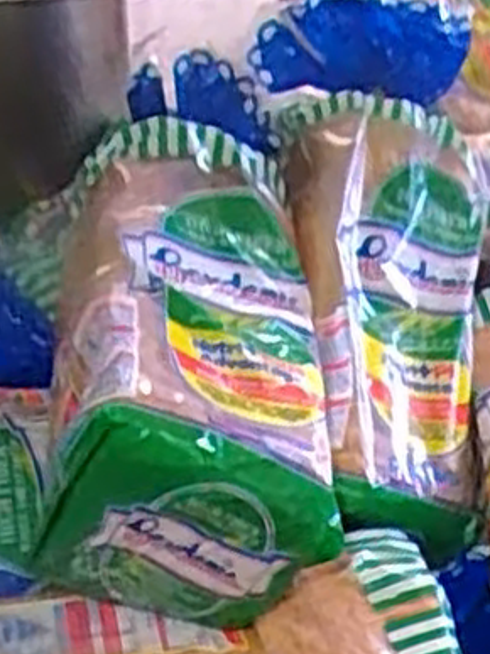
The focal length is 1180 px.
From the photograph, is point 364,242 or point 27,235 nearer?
point 364,242

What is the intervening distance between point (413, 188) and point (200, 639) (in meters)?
0.293

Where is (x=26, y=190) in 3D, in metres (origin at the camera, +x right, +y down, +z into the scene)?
(-0.142, -0.087, 0.785)

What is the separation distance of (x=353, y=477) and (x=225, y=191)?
18.0 centimetres

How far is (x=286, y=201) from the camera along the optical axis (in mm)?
697

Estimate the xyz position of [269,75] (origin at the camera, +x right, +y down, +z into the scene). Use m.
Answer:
(0.016, -0.156, 0.767)

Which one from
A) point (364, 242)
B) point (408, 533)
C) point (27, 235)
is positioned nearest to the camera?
point (408, 533)

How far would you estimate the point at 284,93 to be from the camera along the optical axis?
2.553 feet

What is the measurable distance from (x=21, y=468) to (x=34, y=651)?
0.334 feet

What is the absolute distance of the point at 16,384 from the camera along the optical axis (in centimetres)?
67.7

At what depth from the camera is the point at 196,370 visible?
1.792ft

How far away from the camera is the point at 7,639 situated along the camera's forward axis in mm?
534

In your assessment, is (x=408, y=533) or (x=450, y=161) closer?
(x=408, y=533)

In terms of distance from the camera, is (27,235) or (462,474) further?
(27,235)

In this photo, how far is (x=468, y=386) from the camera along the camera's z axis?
0.660 metres

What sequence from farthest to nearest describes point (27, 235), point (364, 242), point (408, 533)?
point (27, 235) → point (364, 242) → point (408, 533)

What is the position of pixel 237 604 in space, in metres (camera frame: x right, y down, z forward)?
(-0.004, 0.129, 0.538)

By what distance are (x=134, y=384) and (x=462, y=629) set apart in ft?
0.643

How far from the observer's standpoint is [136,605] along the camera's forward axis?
0.544 meters

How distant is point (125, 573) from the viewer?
20.76 inches

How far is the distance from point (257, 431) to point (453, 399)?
165 millimetres

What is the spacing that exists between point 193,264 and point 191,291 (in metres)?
0.026

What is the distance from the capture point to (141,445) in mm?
493
